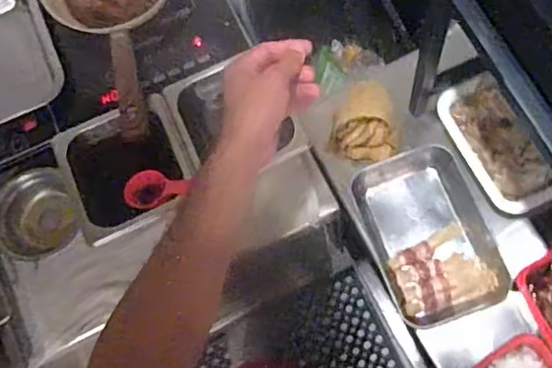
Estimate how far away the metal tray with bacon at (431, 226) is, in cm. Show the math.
Endpoints: (396, 155), (466, 315)
Physical size ~ 24.0 cm
Apparent size = sqrt((466 - 396)**2 + (315 - 155)**2) = 175 px
Focal length ~ 570 px
Distance from the camera = focal length * physical size / apparent size = 570 * 24.0 / 175 = 78.2 cm
